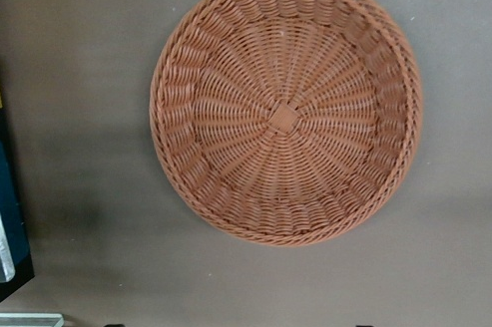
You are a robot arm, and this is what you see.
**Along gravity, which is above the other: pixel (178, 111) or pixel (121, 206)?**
pixel (178, 111)

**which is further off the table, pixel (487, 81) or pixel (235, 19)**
pixel (235, 19)

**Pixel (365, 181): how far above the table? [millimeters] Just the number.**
31

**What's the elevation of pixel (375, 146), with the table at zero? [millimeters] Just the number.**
20

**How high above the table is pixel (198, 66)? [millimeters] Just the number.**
18

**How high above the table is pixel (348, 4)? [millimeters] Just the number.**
54

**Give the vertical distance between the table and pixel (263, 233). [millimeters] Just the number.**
48

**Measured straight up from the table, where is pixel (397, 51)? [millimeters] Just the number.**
57

